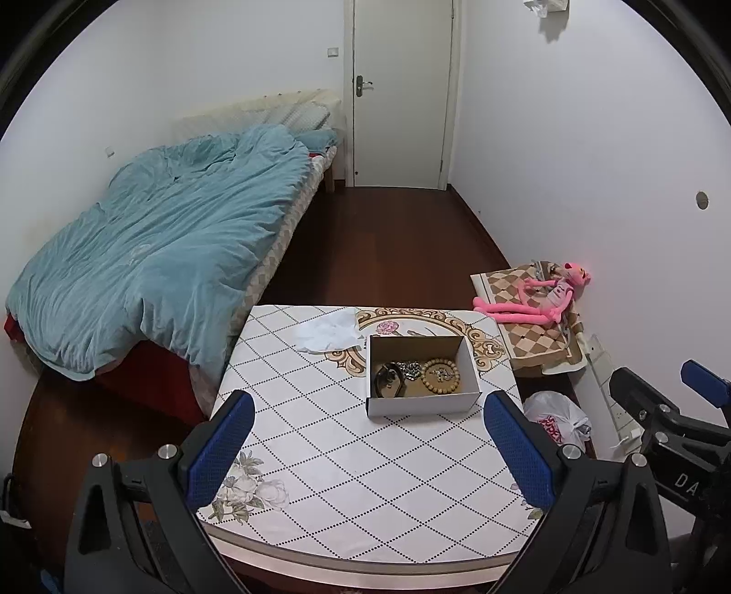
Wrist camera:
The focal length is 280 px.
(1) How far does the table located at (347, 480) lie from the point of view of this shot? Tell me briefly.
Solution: Close to 0.368 m.
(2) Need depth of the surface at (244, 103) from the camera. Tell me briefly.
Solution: 1.680 m or so.
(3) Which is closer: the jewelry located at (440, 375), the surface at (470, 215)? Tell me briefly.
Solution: The jewelry located at (440, 375), I think.
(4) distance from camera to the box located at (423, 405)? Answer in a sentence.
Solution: The box located at (423, 405) sits about 0.420 m away.
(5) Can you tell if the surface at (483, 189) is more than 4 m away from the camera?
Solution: Nope.
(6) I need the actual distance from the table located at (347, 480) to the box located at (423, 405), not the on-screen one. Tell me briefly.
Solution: Somewhere around 0.168 m.
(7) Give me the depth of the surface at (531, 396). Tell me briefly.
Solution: Close to 0.866 m.
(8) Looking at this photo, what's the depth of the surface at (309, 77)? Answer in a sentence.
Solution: It's about 1.645 m away.
